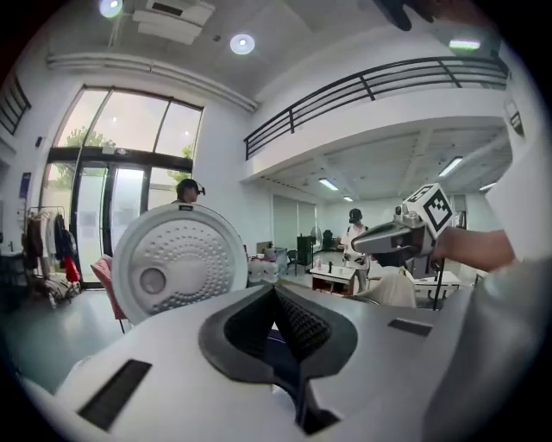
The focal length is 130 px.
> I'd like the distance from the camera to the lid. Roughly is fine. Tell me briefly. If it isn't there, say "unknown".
Roughly 0.2 meters.
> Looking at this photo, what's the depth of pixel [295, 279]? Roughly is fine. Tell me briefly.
About 3.4 meters.
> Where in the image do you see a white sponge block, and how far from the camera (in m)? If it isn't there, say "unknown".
unknown
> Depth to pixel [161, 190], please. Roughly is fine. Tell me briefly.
Around 2.2 meters.
